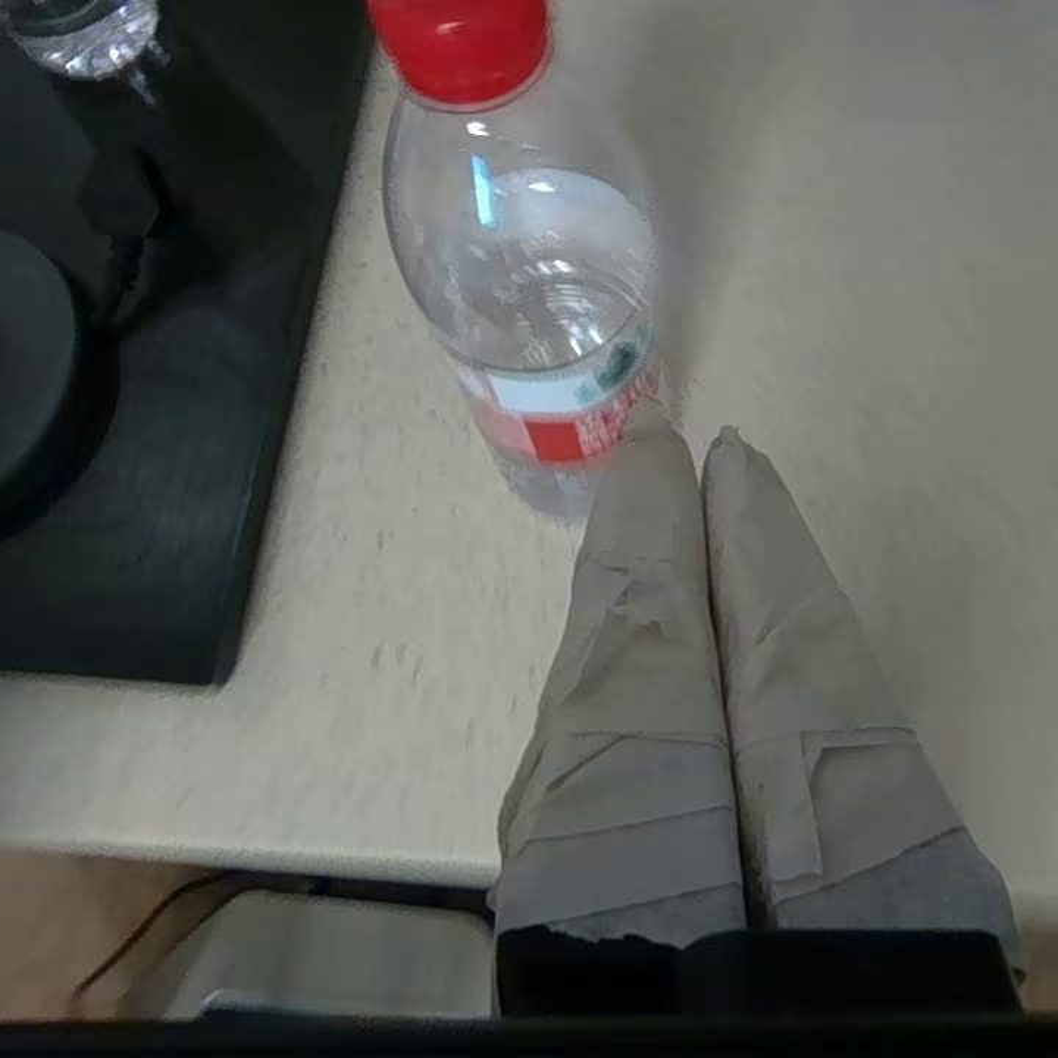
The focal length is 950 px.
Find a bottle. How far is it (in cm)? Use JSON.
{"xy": [516, 203], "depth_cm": 19.3}
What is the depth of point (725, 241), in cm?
35.5
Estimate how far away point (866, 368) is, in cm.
33.1
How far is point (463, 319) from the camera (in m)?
0.211
